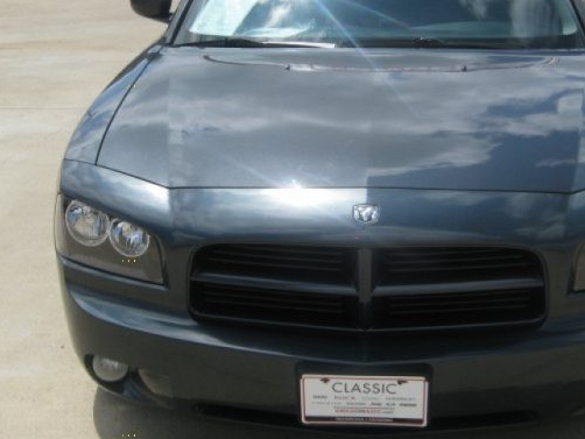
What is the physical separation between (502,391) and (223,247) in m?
0.86

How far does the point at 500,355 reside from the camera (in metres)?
2.90

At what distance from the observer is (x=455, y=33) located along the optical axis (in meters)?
4.24

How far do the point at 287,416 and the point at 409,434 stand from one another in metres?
0.34

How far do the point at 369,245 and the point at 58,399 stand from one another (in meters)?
1.56

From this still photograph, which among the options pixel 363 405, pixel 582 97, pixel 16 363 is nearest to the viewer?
pixel 363 405

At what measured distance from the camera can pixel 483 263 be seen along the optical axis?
2.98 m

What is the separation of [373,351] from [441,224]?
385 millimetres

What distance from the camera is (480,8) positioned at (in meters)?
4.33

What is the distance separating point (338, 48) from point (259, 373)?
1.62 meters

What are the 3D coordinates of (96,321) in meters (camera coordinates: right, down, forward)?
(-0.56, 0.29, 3.15)

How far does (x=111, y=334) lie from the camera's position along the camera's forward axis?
312 cm

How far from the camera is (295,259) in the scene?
3.01 m

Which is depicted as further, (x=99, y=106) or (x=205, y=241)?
(x=99, y=106)

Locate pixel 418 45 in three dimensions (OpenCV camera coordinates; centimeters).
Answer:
(48, -67, 417)

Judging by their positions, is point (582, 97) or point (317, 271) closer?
point (317, 271)

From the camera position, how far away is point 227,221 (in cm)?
299

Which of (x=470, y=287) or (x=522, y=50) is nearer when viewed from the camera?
(x=470, y=287)

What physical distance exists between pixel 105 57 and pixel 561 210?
25.6ft

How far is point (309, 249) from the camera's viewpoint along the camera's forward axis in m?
2.96

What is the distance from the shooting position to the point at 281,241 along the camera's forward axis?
2.93 m

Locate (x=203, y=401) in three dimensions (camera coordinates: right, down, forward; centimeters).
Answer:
(-25, 51, 308)

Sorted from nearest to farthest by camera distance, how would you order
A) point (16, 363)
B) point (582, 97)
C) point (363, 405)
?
point (363, 405), point (582, 97), point (16, 363)
